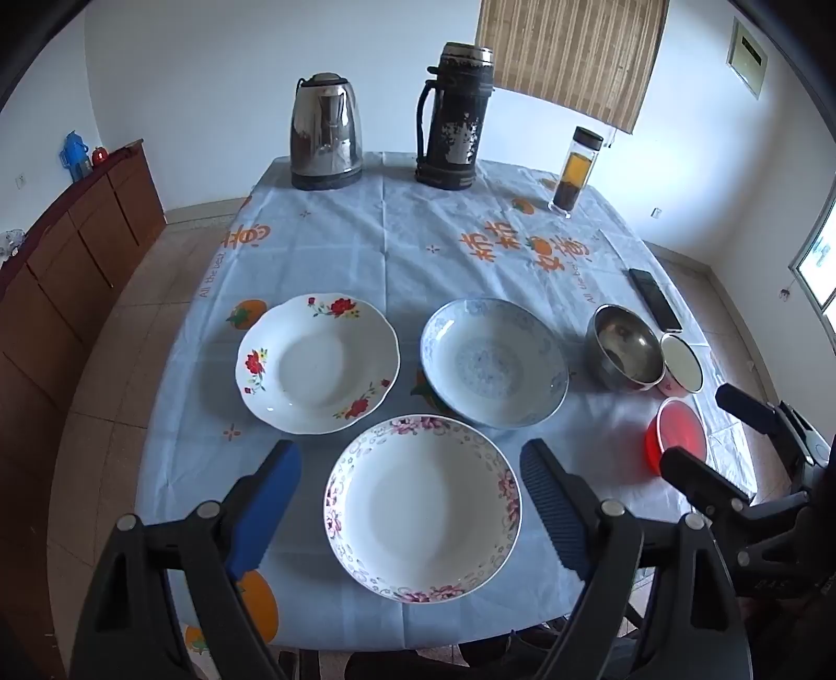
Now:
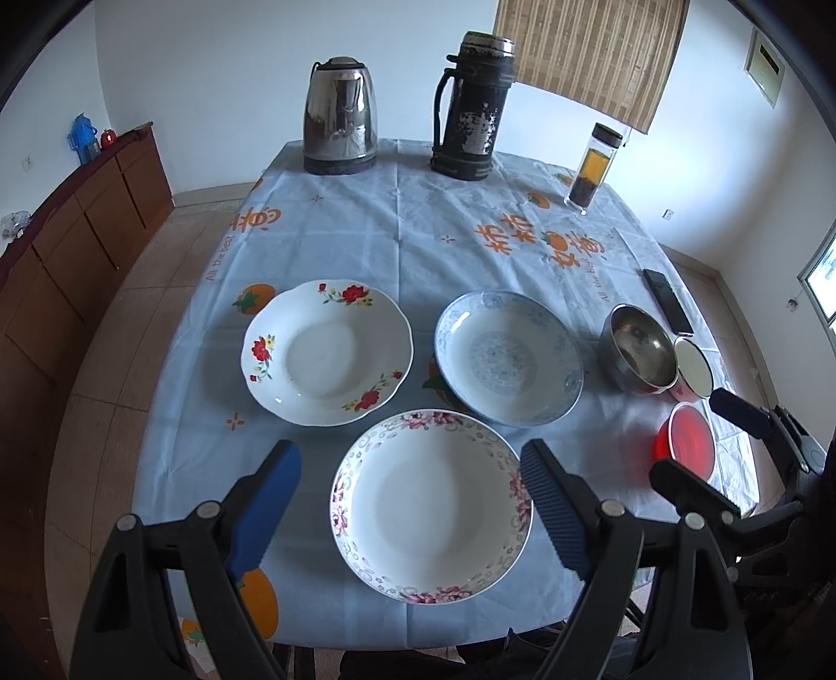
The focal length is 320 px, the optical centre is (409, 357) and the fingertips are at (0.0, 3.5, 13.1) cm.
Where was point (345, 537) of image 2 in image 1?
[339, 540]
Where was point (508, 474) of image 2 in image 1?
[497, 475]
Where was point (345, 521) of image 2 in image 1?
[339, 524]
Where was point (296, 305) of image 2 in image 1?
[286, 319]
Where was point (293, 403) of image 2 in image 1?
[286, 412]
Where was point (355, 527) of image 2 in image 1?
[349, 530]
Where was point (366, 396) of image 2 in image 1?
[355, 404]
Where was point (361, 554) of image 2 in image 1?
[356, 556]
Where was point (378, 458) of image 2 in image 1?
[369, 463]
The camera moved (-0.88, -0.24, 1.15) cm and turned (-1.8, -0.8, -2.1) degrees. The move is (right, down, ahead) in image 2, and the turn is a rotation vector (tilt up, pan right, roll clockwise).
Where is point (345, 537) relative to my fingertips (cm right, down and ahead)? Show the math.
Same point in image 1: (339, 540)
Lens distortion: too large to triangulate
Depth ≈ 22.7 cm
Right of the camera ≈ -5.2 cm
Down from the camera ≈ 14.6 cm
From the fingertips = (right, down, depth) - fingertips = (-5.2, 14.6, 22.7) - (0.0, 3.5, 13.1) = (-5.2, 11.1, 9.6) cm
Is that point where the fingertips would close? no
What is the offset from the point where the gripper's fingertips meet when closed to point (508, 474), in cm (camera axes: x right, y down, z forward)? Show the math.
Same point in image 1: (497, 475)
Lens distortion: too large to triangulate
Depth ≈ 27.2 cm
Right of the camera ≈ 9.2 cm
Down from the camera ≈ 10.9 cm
From the fingertips = (right, down, depth) - fingertips = (9.2, 10.9, 27.2) - (0.0, 3.5, 13.1) = (9.2, 7.4, 14.1) cm
Is that point where the fingertips would close? no
